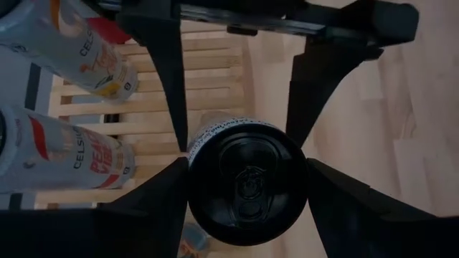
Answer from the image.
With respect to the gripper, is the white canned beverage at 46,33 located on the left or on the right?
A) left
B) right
A) left
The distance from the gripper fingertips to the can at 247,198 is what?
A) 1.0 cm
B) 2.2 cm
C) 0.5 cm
B) 2.2 cm
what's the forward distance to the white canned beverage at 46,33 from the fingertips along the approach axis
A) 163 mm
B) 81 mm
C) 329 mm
B) 81 mm
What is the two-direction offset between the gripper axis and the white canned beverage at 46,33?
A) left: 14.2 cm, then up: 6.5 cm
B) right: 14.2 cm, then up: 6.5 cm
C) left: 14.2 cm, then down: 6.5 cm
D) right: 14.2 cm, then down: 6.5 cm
A) left: 14.2 cm, then up: 6.5 cm
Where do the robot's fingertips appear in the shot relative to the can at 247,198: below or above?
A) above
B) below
A) above
